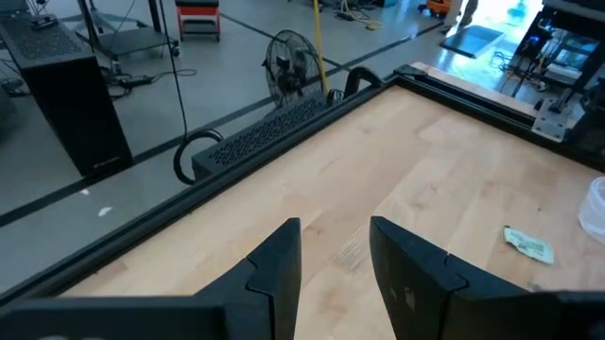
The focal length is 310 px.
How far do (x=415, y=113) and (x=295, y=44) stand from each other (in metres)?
1.40

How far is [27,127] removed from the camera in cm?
184.6

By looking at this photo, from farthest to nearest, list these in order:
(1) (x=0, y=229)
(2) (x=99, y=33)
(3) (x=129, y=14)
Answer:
(3) (x=129, y=14) > (2) (x=99, y=33) > (1) (x=0, y=229)

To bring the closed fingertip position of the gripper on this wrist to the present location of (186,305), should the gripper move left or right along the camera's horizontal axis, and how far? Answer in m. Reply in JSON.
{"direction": "left", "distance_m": 0.023}

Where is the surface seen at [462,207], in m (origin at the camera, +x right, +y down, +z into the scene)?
(0.220, 0.047, 0.425)

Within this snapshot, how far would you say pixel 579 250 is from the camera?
15.28 inches

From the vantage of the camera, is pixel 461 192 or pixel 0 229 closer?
pixel 461 192

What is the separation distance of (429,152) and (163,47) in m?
3.26

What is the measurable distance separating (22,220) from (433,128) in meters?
1.75

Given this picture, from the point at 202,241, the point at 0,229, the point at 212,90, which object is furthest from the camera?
the point at 212,90

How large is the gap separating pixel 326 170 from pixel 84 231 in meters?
1.41

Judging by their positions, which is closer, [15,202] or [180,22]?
[15,202]

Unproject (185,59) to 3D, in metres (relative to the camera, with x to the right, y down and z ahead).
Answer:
(-1.136, -1.079, 2.897)

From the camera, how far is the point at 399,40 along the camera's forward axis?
3.71 m

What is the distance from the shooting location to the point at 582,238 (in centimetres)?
40.6

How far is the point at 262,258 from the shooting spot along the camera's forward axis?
0.07 m

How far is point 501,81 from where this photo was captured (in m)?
3.11

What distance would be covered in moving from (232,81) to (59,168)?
1470 mm

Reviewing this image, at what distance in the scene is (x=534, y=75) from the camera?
310.5 centimetres

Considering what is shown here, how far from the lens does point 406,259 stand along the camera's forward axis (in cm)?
7.6

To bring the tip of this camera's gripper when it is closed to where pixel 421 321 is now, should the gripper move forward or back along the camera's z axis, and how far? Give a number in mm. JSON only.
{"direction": "back", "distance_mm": 40}

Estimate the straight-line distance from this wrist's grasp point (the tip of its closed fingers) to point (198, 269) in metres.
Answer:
0.25

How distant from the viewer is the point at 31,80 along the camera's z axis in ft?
3.89

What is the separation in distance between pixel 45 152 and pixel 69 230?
656 millimetres

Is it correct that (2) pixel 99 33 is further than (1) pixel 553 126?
Yes

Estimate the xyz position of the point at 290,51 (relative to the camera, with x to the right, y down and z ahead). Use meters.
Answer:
(-0.087, -0.729, 1.825)

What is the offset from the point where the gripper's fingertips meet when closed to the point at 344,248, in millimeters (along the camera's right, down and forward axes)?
(35, 68, 243)
